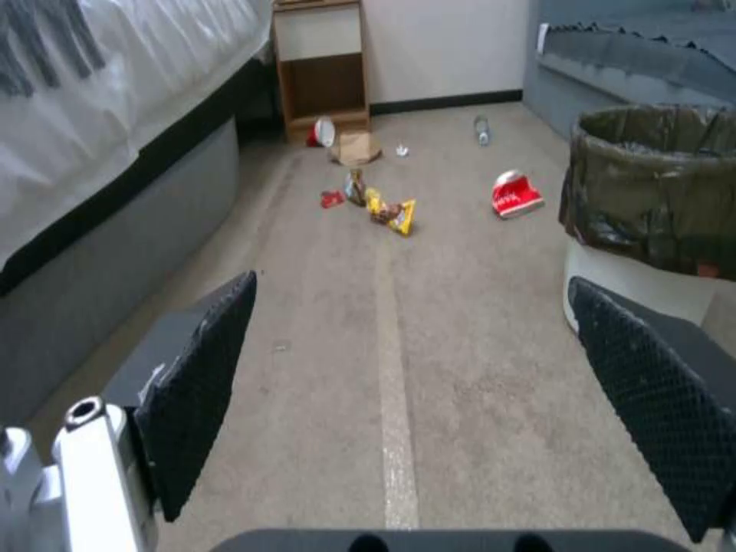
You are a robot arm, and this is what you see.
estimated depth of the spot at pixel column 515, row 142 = 144.4 centimetres
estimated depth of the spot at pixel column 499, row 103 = 192.3 centimetres
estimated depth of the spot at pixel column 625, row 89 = 100.4 centimetres
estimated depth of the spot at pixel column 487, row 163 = 129.7 centimetres
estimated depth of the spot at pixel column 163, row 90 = 78.3 centimetres
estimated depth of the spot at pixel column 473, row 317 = 70.3 centimetres
